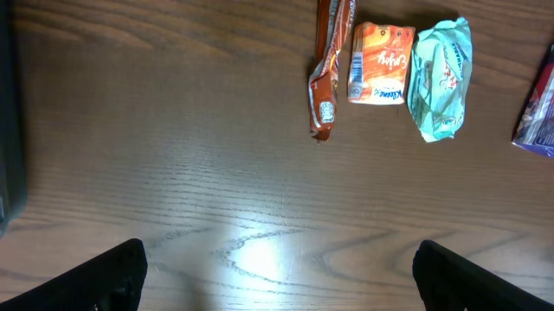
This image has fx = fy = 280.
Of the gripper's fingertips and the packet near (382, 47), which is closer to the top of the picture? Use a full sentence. The packet near (382, 47) is closer to the top edge than the gripper's fingertips.
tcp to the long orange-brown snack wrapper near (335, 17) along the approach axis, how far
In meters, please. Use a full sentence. Only counting the approach direction, the long orange-brown snack wrapper near (335, 17) is forward of the fingertip plane by 0.205 meters.
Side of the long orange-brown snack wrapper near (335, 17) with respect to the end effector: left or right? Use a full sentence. Measured against the claw, the long orange-brown snack wrapper near (335, 17) lies right.
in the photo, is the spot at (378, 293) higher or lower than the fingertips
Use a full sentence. The spot at (378, 293) is lower in the photo.
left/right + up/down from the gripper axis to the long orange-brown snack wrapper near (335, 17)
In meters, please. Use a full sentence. The in-plane displacement from the gripper axis to the long orange-brown snack wrapper near (335, 17) amounts to 0.049 meters to the right and 0.073 meters up.
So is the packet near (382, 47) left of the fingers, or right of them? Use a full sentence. To bring the tool in line with the packet near (382, 47), nudge it right.
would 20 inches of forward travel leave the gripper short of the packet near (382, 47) Nope
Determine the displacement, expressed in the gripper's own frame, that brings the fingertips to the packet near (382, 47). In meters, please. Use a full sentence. Measured from the fingertips in gripper coordinates, the packet near (382, 47) lies 0.095 meters to the right, 0.049 meters up and 0.205 meters forward.
